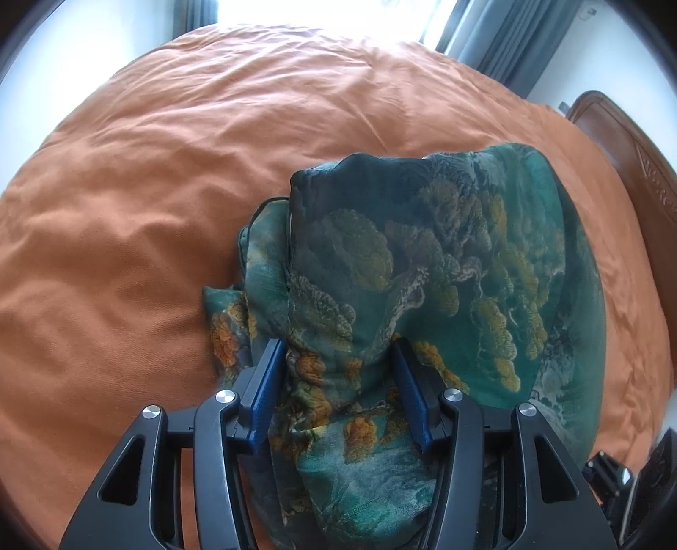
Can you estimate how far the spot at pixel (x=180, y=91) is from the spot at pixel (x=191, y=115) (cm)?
9.4 cm.
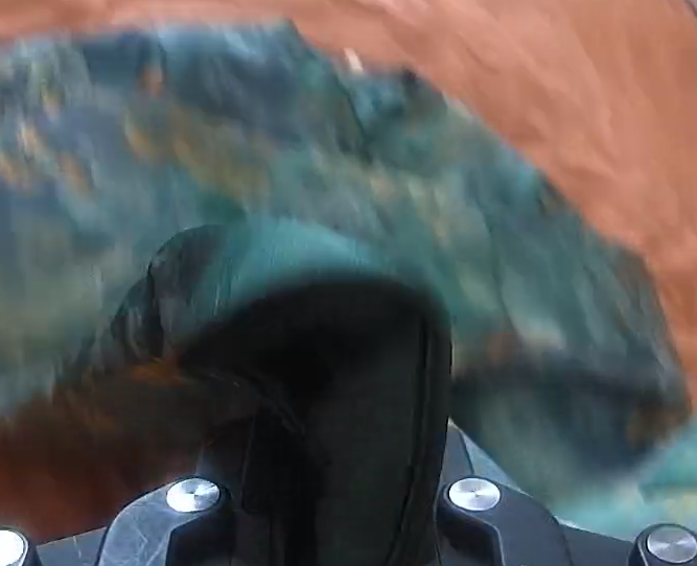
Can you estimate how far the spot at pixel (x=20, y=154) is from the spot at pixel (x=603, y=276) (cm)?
46.7 cm.
